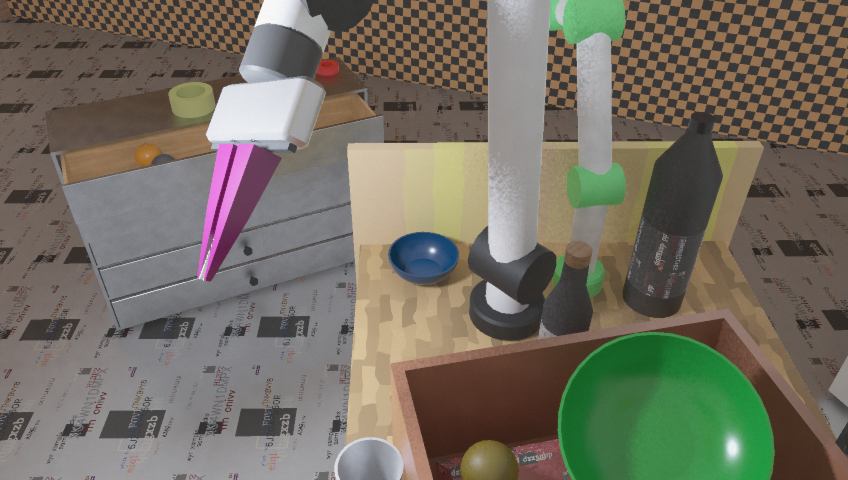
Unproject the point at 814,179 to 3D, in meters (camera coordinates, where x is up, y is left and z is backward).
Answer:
(0.239, -1.543, -2.785)

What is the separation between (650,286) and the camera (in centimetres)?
101.7

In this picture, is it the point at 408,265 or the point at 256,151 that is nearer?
the point at 256,151

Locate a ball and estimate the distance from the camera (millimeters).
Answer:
(489, 462), 666 millimeters

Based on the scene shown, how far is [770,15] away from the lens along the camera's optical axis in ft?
8.899

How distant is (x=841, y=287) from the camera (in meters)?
2.291

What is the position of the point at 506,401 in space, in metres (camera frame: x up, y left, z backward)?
(-0.187, -0.095, -0.816)

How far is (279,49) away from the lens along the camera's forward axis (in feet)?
1.999

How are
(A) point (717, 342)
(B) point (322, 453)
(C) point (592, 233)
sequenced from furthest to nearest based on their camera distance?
(B) point (322, 453), (C) point (592, 233), (A) point (717, 342)

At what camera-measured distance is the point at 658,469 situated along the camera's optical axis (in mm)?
704

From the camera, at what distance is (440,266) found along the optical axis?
1129 millimetres

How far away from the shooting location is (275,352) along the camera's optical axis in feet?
6.731

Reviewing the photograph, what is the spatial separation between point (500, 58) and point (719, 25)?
2413 mm

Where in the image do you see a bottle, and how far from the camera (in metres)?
(674, 221), 0.939 metres

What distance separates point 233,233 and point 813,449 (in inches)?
23.23

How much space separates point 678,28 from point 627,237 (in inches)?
78.69

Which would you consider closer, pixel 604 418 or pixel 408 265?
pixel 604 418

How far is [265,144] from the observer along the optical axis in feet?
1.984

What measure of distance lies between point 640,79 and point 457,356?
101.34 inches
